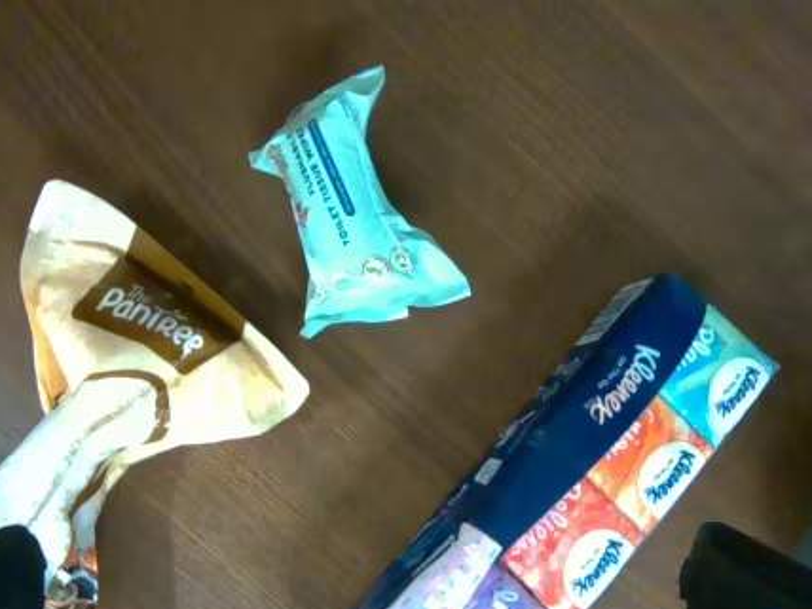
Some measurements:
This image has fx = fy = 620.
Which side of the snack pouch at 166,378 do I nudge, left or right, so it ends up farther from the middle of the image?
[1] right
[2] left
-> [1]
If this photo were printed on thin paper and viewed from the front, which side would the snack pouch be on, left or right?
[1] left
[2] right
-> [1]
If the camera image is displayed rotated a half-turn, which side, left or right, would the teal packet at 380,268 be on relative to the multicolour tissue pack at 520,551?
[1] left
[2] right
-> [2]
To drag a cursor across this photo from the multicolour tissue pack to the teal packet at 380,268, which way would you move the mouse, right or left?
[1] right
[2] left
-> [2]
